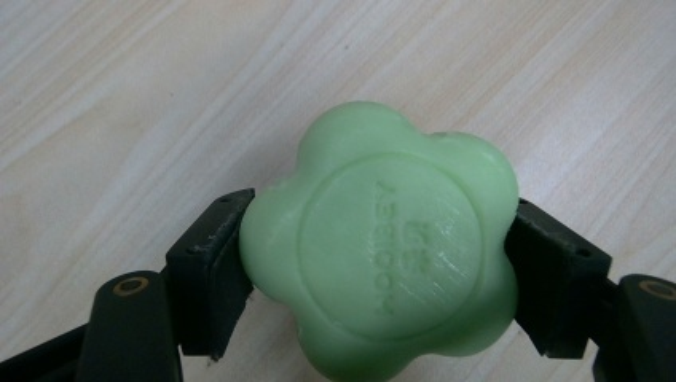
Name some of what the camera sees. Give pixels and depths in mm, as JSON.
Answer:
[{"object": "tabletop", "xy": [120, 96], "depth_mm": 134}, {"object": "soap", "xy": [380, 255], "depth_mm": 71}]

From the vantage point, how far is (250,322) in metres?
0.13

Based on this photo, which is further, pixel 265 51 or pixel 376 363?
pixel 265 51

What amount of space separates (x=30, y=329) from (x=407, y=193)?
149 millimetres

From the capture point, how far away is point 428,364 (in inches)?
5.04

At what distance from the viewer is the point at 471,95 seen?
0.14 m

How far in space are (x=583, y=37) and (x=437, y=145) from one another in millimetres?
113

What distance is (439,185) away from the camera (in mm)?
71

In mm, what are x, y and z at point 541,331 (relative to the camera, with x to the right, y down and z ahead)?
(44, 30, 74)

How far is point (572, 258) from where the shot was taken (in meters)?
0.07

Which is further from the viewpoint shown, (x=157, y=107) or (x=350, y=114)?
(x=157, y=107)

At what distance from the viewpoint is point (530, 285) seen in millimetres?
78

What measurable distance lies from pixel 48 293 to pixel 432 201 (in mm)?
144

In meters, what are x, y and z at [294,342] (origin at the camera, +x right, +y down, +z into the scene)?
(-0.016, 0.056, 0.128)

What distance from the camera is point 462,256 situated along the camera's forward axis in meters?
0.07

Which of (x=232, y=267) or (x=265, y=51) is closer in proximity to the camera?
(x=232, y=267)

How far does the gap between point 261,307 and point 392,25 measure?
4.79 inches

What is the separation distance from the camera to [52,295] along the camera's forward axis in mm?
128
